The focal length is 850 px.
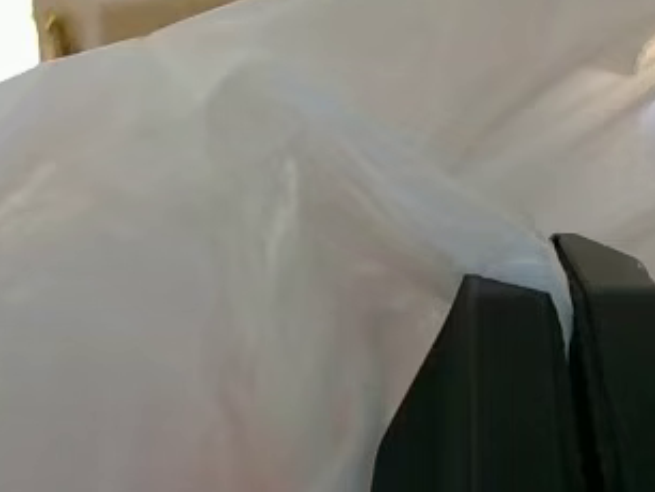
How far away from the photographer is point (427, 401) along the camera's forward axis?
0.226ft

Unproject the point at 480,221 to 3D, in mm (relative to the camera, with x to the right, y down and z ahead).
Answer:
(17, -3, 92)

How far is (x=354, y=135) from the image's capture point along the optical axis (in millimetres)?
110

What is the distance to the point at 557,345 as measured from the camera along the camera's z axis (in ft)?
0.232

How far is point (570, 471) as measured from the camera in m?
0.060

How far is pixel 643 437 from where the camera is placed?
6.0cm

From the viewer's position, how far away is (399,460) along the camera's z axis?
6.7 centimetres

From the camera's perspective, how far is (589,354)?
0.068m

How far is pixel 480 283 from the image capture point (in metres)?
0.080

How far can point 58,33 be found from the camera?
585 mm
